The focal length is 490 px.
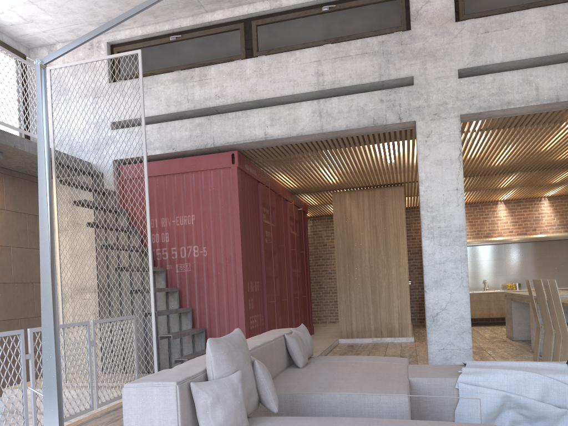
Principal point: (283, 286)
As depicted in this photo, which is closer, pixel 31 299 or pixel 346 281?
pixel 31 299

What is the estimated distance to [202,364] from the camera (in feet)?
10.1

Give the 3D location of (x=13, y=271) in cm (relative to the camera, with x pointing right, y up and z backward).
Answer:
(-376, 20, -674)

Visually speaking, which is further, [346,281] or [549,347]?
[346,281]

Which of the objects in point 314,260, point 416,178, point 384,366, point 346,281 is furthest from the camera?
point 314,260

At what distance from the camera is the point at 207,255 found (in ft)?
22.8

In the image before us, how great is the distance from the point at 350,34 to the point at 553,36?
2.42 metres

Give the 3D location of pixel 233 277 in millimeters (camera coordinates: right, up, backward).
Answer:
(-715, 122, -6853)

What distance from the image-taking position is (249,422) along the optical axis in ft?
9.61

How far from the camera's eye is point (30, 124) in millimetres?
7448

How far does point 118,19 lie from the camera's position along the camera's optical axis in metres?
2.93

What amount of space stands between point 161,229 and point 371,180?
4464 millimetres

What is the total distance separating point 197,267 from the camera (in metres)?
6.99

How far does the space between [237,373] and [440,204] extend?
417 centimetres

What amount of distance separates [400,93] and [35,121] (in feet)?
17.9

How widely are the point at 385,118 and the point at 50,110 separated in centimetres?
429

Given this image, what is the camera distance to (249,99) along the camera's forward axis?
6630 millimetres

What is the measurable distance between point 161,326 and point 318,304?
26.0 ft

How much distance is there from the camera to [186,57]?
6.97 m

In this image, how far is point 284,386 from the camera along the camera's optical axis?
3907mm

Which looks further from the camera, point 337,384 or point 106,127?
point 106,127

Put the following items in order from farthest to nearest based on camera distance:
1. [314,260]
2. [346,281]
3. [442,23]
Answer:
1. [314,260]
2. [346,281]
3. [442,23]

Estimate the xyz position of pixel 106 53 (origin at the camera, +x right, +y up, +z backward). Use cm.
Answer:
(-262, 343, -717)
